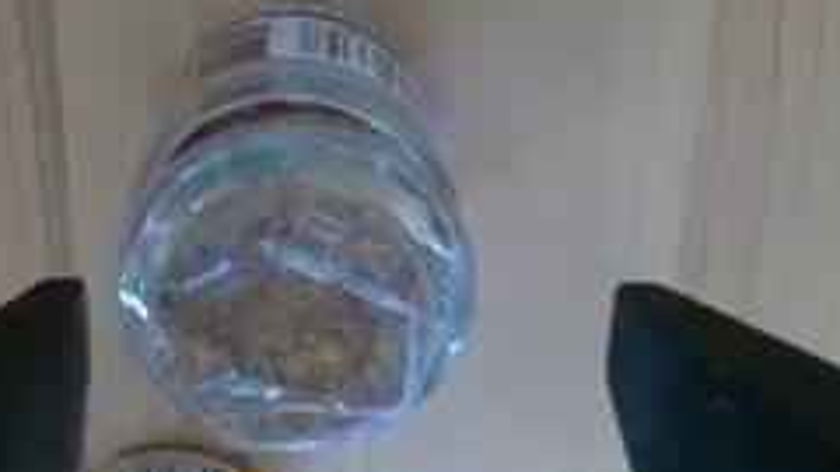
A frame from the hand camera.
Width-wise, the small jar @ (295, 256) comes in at 4 cm.
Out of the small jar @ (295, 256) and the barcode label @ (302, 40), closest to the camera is the small jar.
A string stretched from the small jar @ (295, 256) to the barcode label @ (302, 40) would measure 5 cm.
